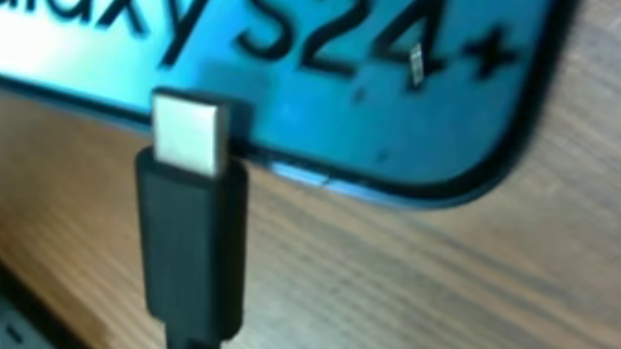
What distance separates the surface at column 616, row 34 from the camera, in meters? 0.265 m.
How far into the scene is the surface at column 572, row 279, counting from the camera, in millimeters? 276 mm.
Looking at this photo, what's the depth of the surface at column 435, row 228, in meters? 0.290 m.
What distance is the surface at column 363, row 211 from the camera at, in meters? 0.300 m.
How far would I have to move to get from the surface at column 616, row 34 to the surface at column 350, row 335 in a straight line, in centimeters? 17.3 cm.
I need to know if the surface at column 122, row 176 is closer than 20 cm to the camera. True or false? False.
